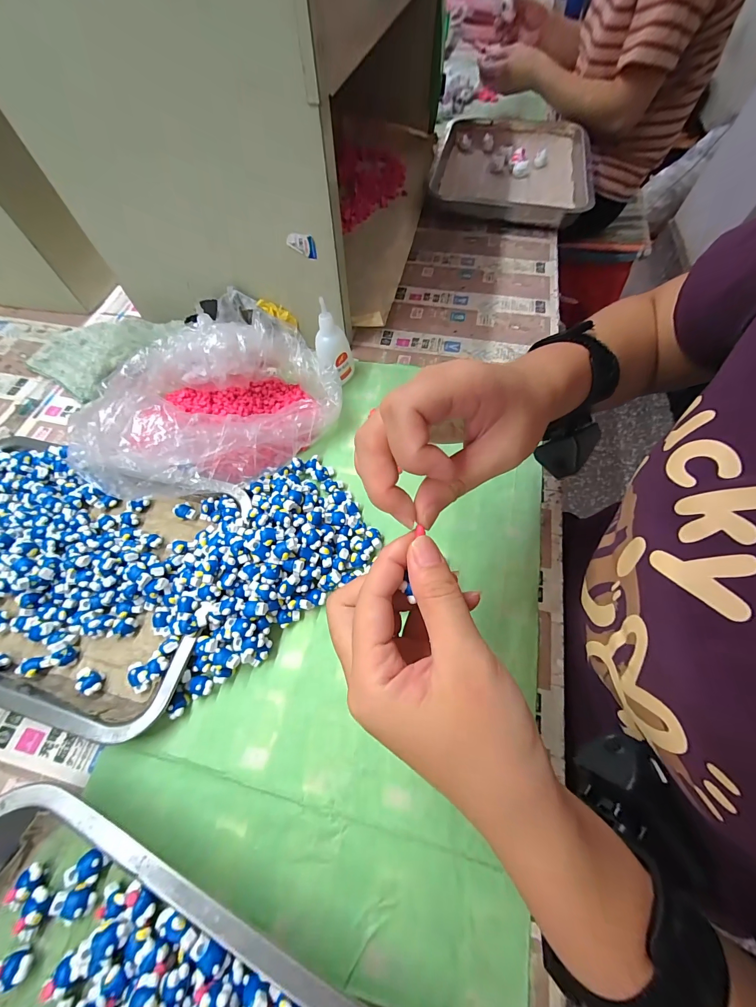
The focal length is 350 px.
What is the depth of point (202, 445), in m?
0.296
